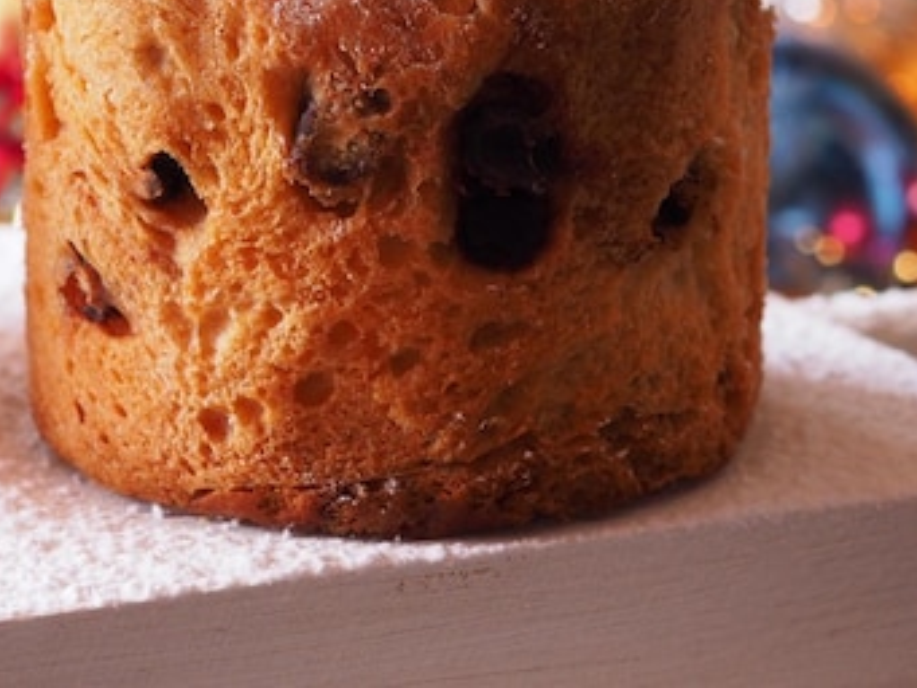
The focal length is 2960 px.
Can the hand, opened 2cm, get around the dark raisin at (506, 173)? Yes.
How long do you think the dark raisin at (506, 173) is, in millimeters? Around 18mm, longest side.
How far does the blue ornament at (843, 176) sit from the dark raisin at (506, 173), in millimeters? Around 243mm, point to point.
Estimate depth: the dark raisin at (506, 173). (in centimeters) I'd say 27.4cm.
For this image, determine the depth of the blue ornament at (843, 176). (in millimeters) Maybe 505mm.
